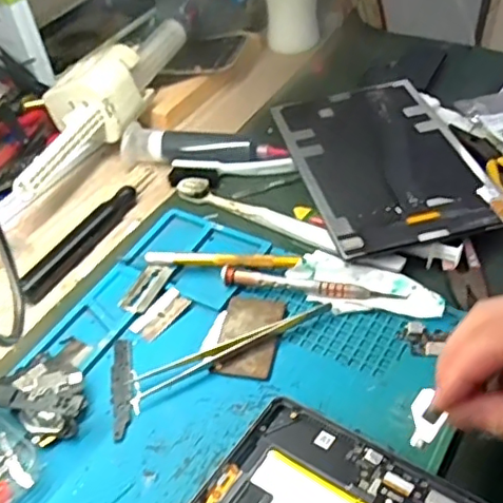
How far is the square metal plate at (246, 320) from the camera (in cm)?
37.6
